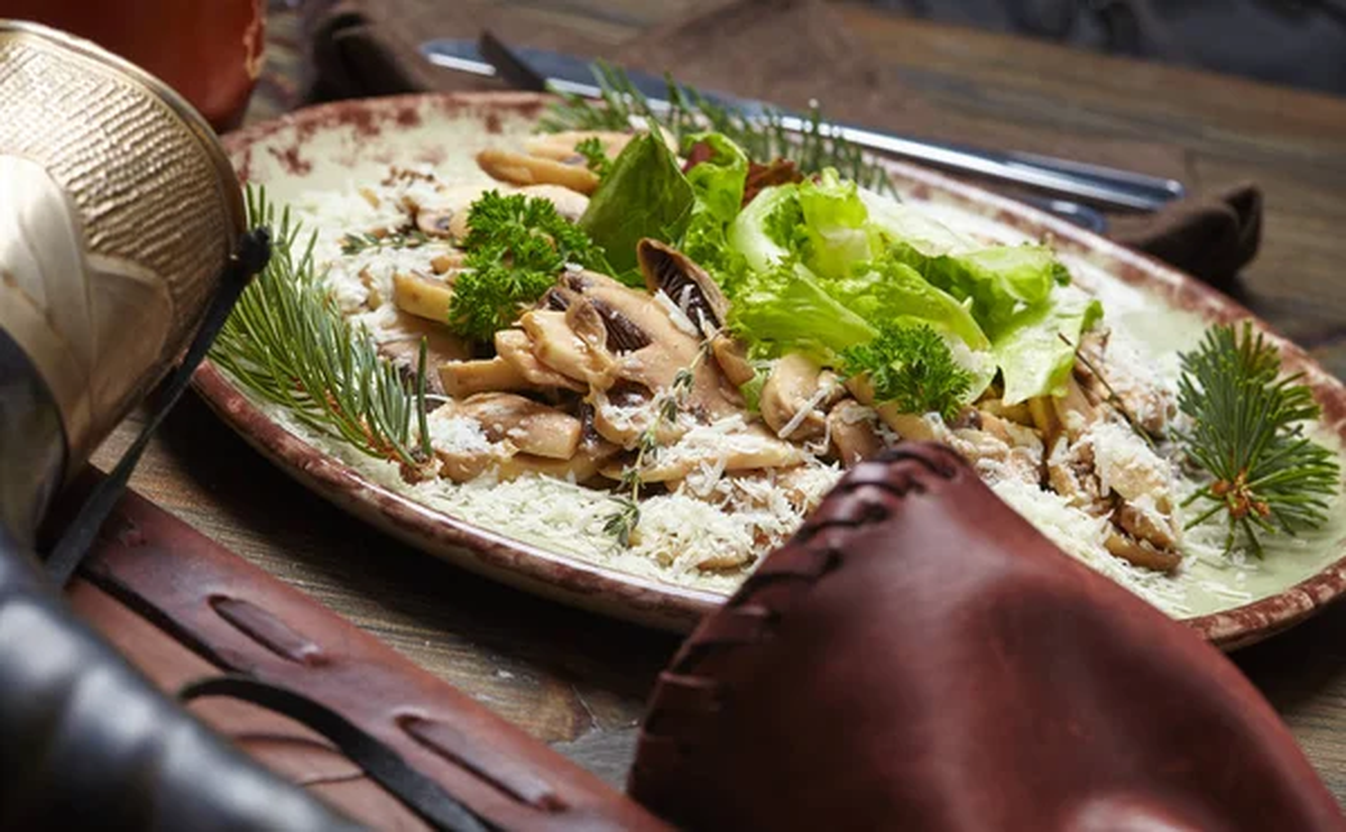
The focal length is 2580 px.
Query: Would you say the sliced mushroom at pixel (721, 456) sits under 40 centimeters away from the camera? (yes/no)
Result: no
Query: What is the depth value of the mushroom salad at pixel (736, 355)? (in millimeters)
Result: roughly 538 millimeters
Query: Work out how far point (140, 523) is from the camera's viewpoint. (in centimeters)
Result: roughly 43.3 centimeters
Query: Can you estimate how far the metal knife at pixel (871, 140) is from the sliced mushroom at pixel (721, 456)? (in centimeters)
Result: roughly 26.9 centimeters
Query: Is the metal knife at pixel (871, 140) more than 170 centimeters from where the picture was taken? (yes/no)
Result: no
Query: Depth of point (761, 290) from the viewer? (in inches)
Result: roughly 21.4 inches
